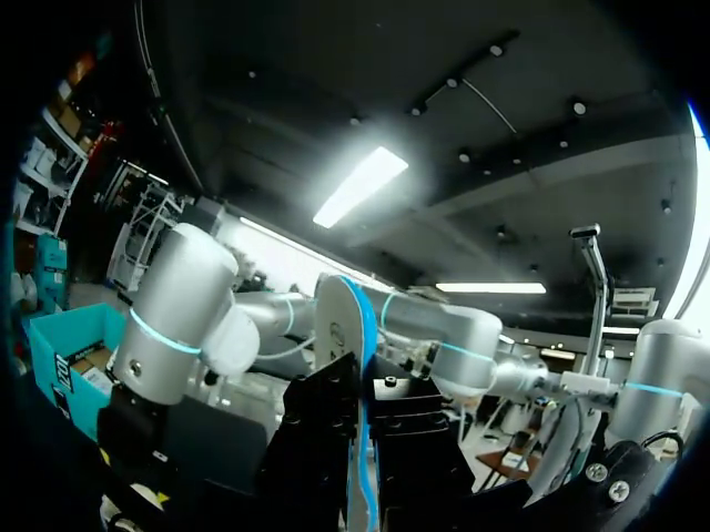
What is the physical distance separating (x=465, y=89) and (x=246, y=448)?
2497mm

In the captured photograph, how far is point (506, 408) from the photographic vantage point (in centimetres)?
326.4

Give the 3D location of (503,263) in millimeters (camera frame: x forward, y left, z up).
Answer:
(3458, -2388, 166)

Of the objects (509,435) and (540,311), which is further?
(540,311)

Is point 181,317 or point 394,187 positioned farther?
point 394,187

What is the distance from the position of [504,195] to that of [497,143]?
547mm

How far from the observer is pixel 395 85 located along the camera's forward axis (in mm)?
1589

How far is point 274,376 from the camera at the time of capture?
1.259 meters

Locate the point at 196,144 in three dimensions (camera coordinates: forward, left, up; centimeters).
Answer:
(297.2, 297.9, 232.2)

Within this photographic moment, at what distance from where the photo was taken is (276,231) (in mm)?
4458

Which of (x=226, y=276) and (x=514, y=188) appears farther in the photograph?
(x=514, y=188)

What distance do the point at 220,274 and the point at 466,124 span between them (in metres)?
2.305

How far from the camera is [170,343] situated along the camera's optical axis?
156mm

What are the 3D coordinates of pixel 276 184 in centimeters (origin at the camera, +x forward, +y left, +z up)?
(370.4, 148.6, 154.8)

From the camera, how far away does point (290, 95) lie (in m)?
1.984

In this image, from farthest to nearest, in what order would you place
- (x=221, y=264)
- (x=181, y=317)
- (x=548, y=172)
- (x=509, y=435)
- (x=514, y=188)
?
(x=509, y=435), (x=514, y=188), (x=548, y=172), (x=221, y=264), (x=181, y=317)

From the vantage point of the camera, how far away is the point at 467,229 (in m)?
3.114

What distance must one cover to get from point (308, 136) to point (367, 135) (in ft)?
2.607

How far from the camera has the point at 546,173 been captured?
1435 millimetres

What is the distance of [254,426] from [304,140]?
9.900 feet

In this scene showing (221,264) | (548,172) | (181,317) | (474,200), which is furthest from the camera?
(474,200)

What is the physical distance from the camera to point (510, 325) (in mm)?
4741

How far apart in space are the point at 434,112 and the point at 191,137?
3.946m
